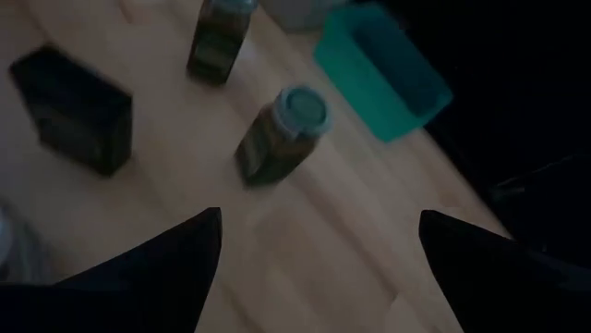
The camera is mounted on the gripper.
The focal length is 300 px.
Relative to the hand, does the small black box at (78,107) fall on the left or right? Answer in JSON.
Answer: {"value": "left"}
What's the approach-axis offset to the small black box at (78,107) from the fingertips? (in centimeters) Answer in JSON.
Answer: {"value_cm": 7.8}
